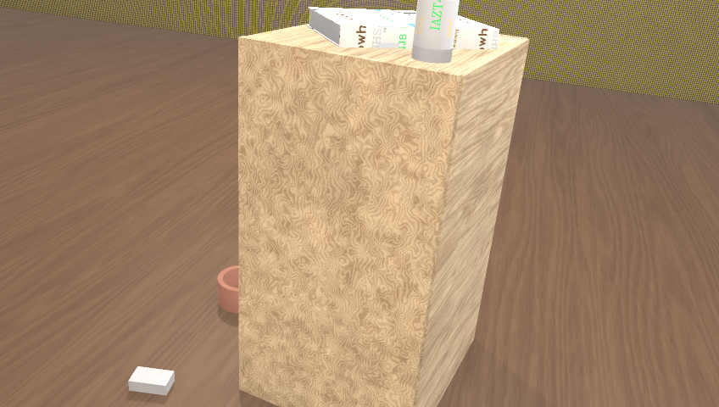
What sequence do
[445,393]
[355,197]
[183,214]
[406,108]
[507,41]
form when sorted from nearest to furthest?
[406,108] → [355,197] → [507,41] → [445,393] → [183,214]

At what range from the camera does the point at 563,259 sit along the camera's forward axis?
1448 millimetres

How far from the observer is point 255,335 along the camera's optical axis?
35.95 inches

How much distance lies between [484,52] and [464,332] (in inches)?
18.52

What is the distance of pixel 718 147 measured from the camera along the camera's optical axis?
2.375 m

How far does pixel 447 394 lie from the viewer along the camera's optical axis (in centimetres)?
99.6

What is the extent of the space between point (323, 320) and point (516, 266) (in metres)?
0.682

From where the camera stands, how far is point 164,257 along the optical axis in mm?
1316

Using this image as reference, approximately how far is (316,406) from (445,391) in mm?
222

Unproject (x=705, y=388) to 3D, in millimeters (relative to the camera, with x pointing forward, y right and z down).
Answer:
(1059, 586, 314)

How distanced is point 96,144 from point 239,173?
4.105ft

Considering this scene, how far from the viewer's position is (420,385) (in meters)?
0.825

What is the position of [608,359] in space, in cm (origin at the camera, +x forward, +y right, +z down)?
(111.4, 44.3, 27.7)

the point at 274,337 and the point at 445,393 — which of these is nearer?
the point at 274,337

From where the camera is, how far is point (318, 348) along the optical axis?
86.7 centimetres

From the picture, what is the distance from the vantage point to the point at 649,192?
74.20 inches

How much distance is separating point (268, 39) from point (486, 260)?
1.729ft

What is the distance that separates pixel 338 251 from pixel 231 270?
46.9 centimetres

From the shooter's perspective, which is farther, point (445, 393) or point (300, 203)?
point (445, 393)

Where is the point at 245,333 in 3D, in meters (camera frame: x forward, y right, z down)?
(0.921, -0.168, 0.192)

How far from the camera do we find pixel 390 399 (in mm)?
840

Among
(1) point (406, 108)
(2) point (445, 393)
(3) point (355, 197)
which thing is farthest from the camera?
(2) point (445, 393)
